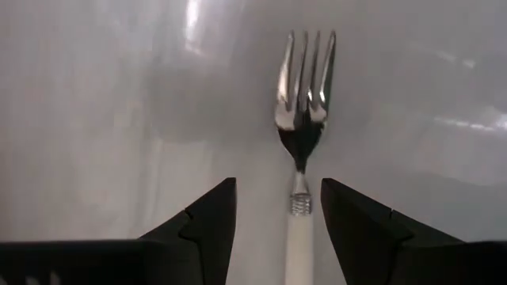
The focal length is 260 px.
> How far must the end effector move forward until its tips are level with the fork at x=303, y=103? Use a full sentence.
The gripper's remaining advance to be level with the fork at x=303, y=103 is 3.2 cm.
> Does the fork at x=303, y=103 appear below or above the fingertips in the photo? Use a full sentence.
The fork at x=303, y=103 appears above the fingertips in the photo.
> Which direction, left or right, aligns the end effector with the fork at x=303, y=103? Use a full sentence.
The lateral correction needed for the fork at x=303, y=103 is to the right.
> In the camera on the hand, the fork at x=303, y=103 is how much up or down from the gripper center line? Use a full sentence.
The up/down offset of the fork at x=303, y=103 from the tool axis, in the gripper's own frame, is 3.1 cm up.
